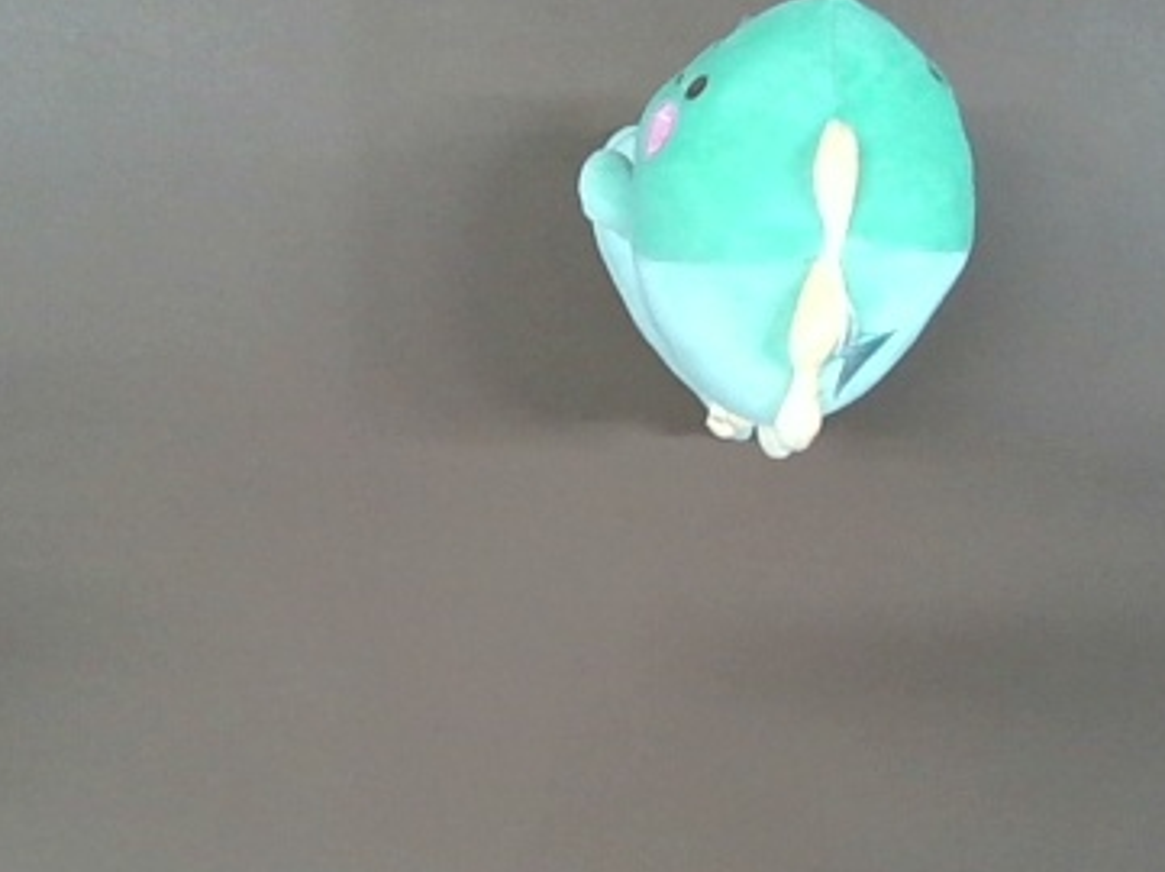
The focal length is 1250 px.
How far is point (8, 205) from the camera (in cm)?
53.1
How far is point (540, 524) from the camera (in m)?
0.558
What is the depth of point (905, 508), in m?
0.549
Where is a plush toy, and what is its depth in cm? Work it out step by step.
Pixel: (782, 211)
Edges: (671, 79), (909, 344)
Apparent span = √((909 − 671)² + (344 − 79)²) = 356 px
Real span ≈ 10.5 cm
Distance = focal length × real span ÷ apparent span = 1250 × 10.5 ÷ 356 = 36.9 cm
